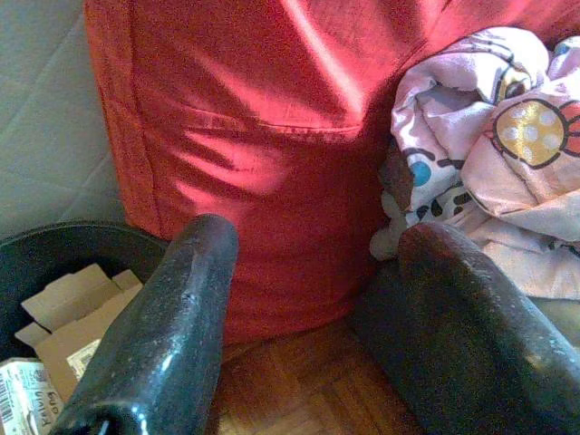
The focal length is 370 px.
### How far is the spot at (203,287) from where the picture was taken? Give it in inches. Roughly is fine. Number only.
3

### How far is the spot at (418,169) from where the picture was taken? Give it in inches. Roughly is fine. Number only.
15

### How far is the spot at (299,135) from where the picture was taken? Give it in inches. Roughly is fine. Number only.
14

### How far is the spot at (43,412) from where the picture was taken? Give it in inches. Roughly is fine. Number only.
18

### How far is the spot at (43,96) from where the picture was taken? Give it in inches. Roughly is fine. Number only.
15

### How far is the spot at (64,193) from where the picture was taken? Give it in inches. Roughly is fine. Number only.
18

